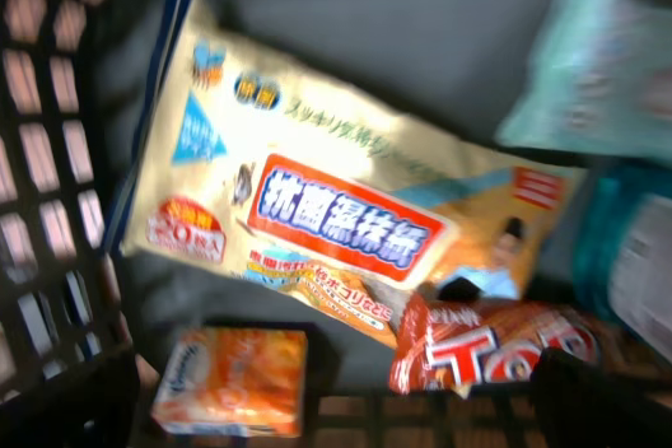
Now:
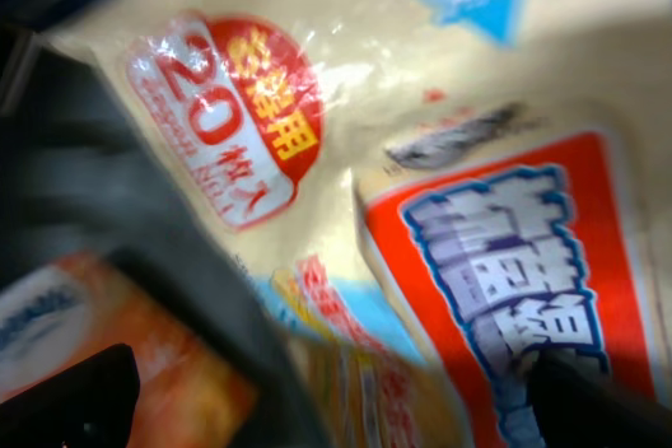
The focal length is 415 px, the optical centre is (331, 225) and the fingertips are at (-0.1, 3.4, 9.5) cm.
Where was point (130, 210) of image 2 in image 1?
[193, 300]
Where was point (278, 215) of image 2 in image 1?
[227, 247]
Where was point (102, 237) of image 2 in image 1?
[192, 320]
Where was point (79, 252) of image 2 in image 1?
[187, 331]
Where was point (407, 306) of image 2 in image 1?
[289, 243]
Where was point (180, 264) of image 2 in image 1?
[228, 305]
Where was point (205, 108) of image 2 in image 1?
[178, 233]
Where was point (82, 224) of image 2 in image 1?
[181, 322]
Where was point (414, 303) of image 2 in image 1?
[291, 240]
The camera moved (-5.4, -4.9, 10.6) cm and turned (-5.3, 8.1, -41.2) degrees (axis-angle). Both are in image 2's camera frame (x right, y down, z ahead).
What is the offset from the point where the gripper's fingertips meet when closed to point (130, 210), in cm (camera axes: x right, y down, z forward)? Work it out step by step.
Same point in image 1: (193, 300)
Lens distortion: small
Without the rotation = (193, 300) rotated by (5.3, -8.1, 41.2) degrees = (126, 131)
Shift in y = 131 - 210 = -79 px
Pixels from centre = 131 - 225 = -94 px
Depth = (focal length * move down - pixels from centre * move ahead) / shift = (415 * (-4.9) - (-94) * 10.6) / (-79) = (-2033.5 - (-996.4)) / (-79) = -1037.1 / (-79) = 13.1 cm
Right of the camera = (x - centre x) * depth / focal length = (130 - 331) * 13.1 / 415 = -6.3 cm
Down from the camera = (y - centre y) * depth / focal length = (210 - 225) * 13.1 / 415 = -0.5 cm
Offset = (right, down, depth) - fingertips = (-6.3, -0.5, 13.1) - (-0.1, 3.4, 9.5) = (-6.2, -3.9, 3.6) cm
Between the fingers? no
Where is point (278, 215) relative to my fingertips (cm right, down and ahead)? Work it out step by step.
Same point in image 1: (227, 247)
Lens distortion: small
Without the rotation = (227, 247) rotated by (5.3, -8.1, 41.2) degrees = (192, 113)
Shift in y = 113 - 215 = -102 px
Pixels from centre = 113 - 225 = -112 px
Depth = (focal length * move down - pixels from centre * move ahead) / shift = (415 * (-4.9) - (-112) * 10.6) / (-102) = (-2033.5 - (-1187.2)) / (-102) = -846.3 / (-102) = 8.3 cm
Right of the camera = (x - centre x) * depth / focal length = (278 - 331) * 8.3 / 415 = -1.1 cm
Down from the camera = (y - centre y) * depth / focal length = (215 - 225) * 8.3 / 415 = -0.2 cm
Offset = (right, down, depth) - fingertips = (-1.1, -0.2, 8.3) - (-0.1, 3.4, 9.5) = (-1.0, -3.6, -1.2) cm
Between the fingers? no
